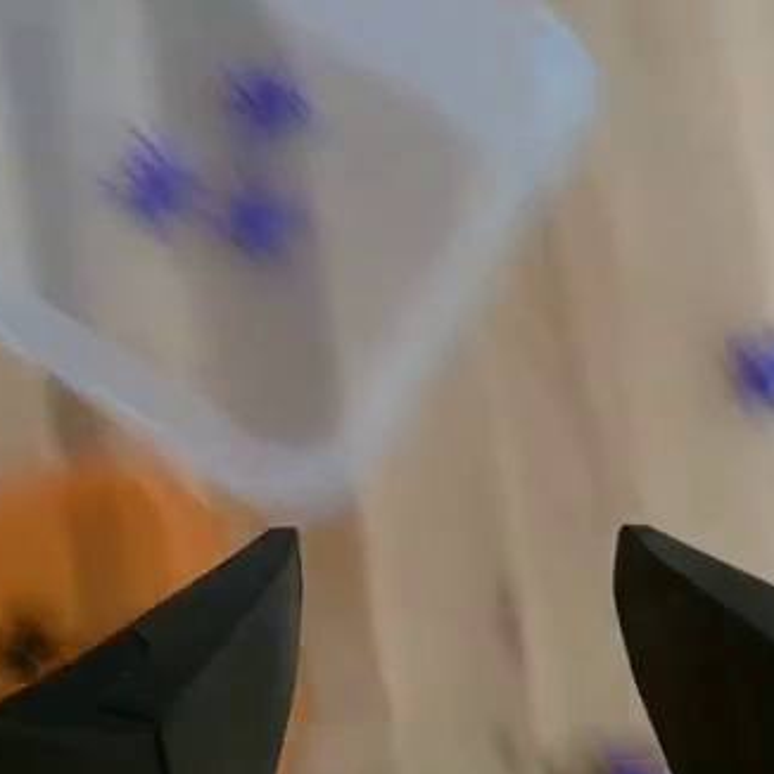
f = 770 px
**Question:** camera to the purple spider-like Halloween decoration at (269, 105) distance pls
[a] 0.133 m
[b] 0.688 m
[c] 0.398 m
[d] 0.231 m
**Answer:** [d]

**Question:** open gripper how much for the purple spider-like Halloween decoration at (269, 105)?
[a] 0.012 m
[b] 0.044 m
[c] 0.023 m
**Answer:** [c]

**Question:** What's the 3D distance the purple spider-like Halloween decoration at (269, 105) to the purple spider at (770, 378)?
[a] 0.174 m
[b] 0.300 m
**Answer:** [a]

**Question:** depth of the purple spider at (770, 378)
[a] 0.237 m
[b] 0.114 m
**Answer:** [a]

